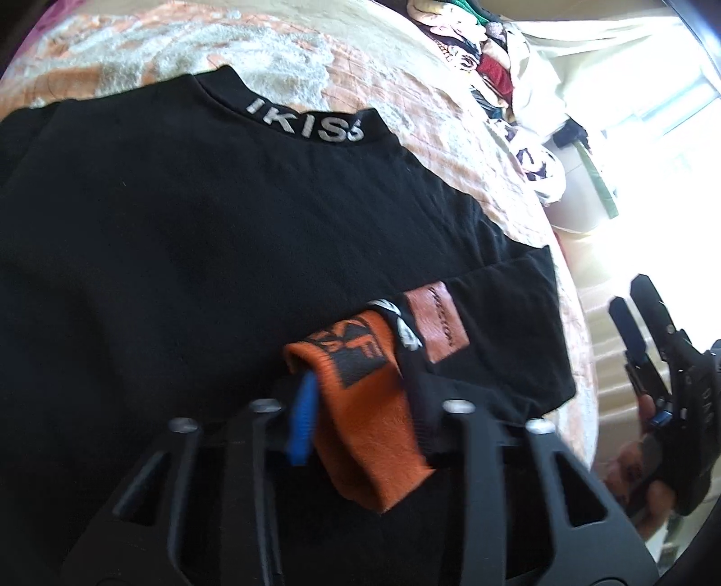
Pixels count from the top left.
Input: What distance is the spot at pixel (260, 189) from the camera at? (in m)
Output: 0.134 m
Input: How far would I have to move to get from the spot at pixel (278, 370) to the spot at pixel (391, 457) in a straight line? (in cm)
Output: 5.9 cm
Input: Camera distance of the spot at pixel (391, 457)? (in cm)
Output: 9.1 cm
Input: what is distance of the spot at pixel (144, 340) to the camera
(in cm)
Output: 8.2 cm
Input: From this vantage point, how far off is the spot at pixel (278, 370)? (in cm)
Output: 11.1 cm
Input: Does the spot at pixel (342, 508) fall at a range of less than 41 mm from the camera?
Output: no
